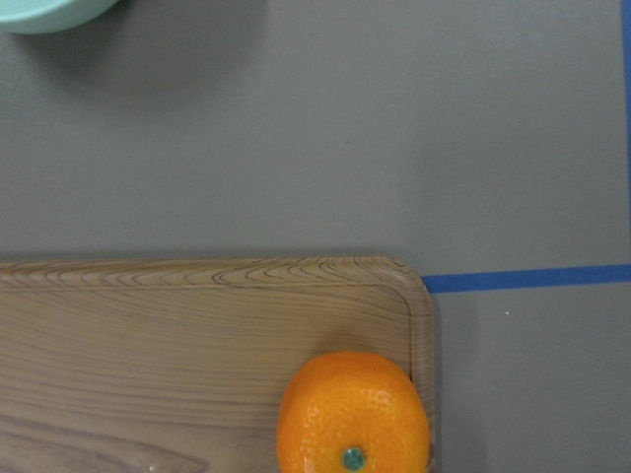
<question>I'm wondering how far point (546, 420) is from point (25, 348). Answer in centimeters.</question>
<answer>A straight line from point (25, 348) to point (546, 420) would be 29.1 centimeters long.</answer>
<question>Determine whether point (25, 348) is positioned at a distance of less than 40 centimeters from the camera.</question>
<answer>Yes.</answer>
<question>Checking: how far is point (346, 329) from point (484, 19)? Answer in centimeters.</question>
<answer>Measured point to point, point (346, 329) and point (484, 19) are 18.9 centimeters apart.</answer>
<question>How far away does point (546, 420) sit from the point where this was shot? Answer in centimeters.</question>
<answer>From the viewpoint of this photo, point (546, 420) is 26.1 centimeters away.</answer>
